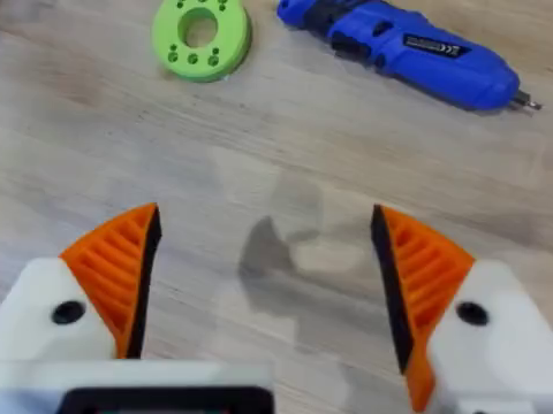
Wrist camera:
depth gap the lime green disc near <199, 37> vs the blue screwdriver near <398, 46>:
6.0cm
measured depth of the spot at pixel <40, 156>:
41.0cm
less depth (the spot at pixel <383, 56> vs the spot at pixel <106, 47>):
the spot at pixel <383, 56>
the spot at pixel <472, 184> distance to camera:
36.3cm
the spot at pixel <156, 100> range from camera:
39.8cm
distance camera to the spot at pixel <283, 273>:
37.9cm
